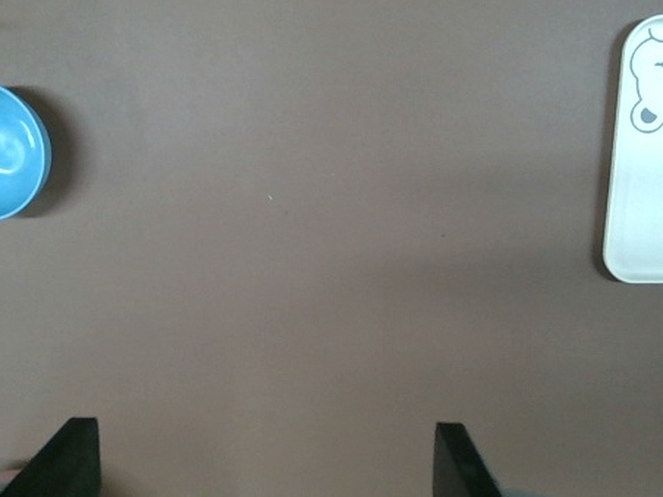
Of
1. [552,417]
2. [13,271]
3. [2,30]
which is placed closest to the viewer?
[2,30]

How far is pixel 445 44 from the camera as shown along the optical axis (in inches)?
22.16

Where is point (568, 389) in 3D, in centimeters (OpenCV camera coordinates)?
(26.0, 15.5, 64.0)

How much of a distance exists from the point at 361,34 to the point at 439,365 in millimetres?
358

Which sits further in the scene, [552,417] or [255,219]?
[552,417]

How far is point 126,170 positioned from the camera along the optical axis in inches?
22.81

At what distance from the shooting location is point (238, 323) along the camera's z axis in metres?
0.616

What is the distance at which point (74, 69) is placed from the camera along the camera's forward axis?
55.7 cm

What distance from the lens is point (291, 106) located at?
57.1 centimetres

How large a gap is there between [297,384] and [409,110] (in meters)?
0.318

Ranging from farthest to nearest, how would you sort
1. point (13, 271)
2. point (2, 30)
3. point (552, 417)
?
point (552, 417) > point (13, 271) > point (2, 30)

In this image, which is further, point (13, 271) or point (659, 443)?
point (659, 443)

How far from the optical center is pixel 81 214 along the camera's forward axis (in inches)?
23.13

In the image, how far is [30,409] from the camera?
0.630m

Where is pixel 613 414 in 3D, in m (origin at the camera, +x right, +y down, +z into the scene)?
(0.313, 0.184, 0.647)

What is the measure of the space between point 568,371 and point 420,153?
0.957 feet

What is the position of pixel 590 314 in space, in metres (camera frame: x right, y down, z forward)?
(0.277, 0.071, 0.623)

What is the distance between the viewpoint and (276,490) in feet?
2.155

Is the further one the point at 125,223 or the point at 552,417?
the point at 552,417

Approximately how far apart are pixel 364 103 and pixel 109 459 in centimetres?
49.0

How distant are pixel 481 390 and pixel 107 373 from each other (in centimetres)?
41.5

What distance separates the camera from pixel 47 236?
591 millimetres

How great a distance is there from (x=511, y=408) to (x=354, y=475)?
0.631ft
